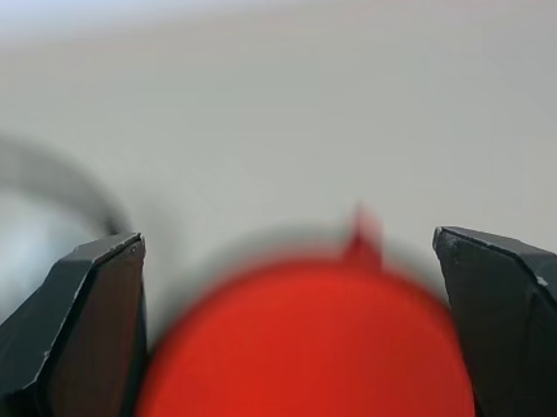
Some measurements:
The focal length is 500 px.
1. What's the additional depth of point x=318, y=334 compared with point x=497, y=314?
roughly 0.182 m
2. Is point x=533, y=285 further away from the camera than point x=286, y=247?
no
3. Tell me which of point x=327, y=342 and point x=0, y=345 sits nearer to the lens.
point x=0, y=345
